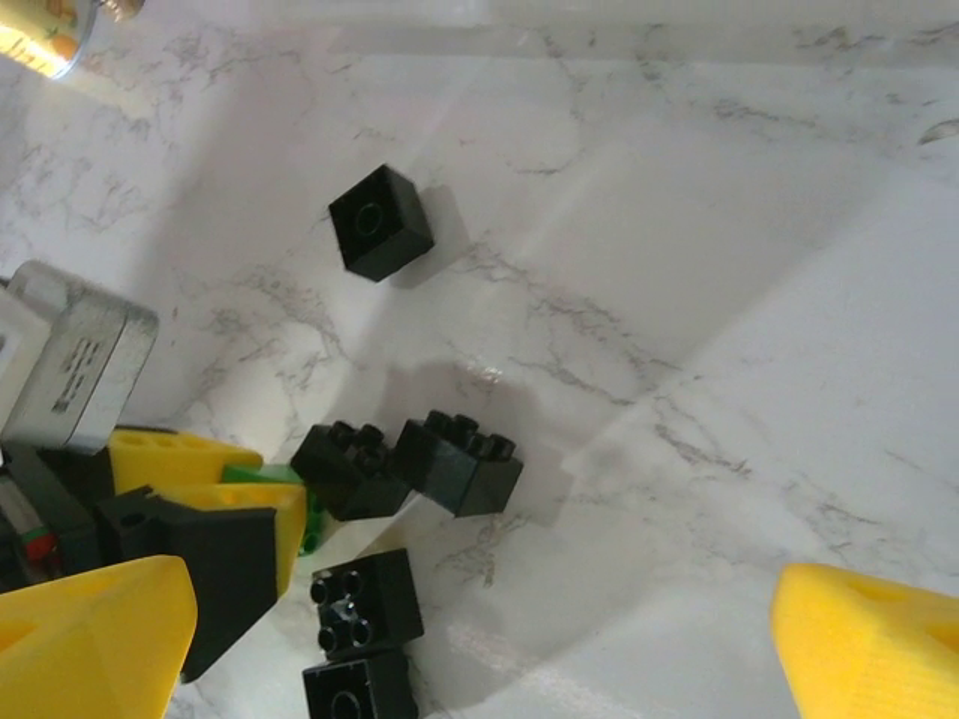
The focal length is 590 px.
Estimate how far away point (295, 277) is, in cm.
27.4
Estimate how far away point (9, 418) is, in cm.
14.5
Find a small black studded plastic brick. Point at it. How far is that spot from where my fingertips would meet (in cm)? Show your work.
Where the fingertips would meet: pixel (483, 591), depth ≈ 9.3 cm
Small black studded plastic brick: pixel (381, 225), depth ≈ 22.1 cm
Forward = object depth − fingertip depth = 22.1 − 9.3 = 12.8 cm
Right of the fingertips ≈ -3.7 cm
Down from the fingertips ≈ -8.8 cm
Distance = √(forward² + right² + down²) = √(12.8² + (-3.7)² + (-8.8)²) = 16.0 cm
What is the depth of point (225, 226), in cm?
30.7
